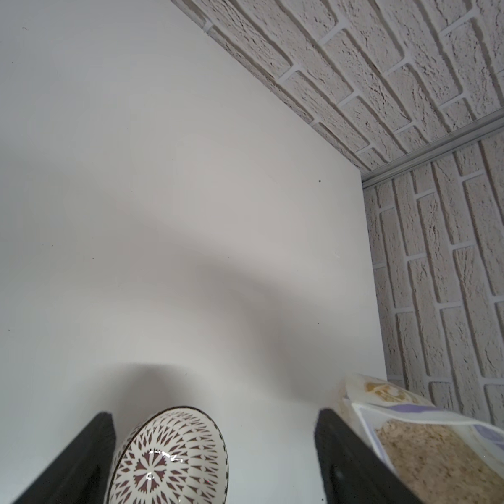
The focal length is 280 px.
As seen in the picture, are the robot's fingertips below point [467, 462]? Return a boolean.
false
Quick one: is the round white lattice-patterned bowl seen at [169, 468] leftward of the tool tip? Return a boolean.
true
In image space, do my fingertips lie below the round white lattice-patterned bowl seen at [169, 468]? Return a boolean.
false
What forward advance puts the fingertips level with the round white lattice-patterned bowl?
roughly 9.1 centimetres
